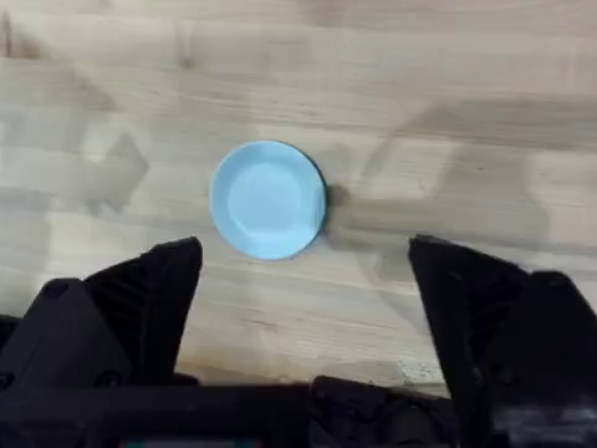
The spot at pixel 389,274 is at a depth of 43 centimeters.
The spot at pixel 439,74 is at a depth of 39 centimeters.
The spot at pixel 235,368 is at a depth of 48 centimeters.
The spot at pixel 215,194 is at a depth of 45 centimeters.
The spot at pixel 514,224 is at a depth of 40 centimeters.
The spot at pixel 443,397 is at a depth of 44 centimeters.
